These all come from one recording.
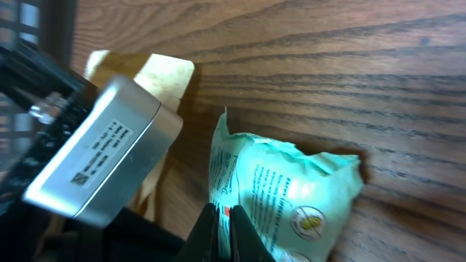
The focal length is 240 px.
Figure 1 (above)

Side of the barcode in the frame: left.
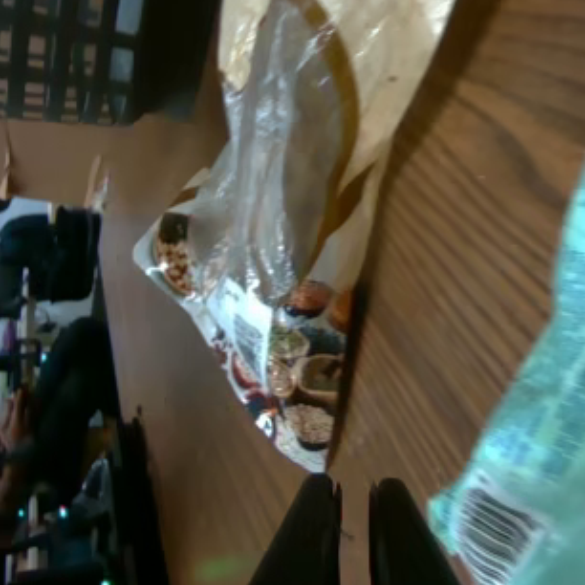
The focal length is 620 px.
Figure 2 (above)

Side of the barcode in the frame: right.
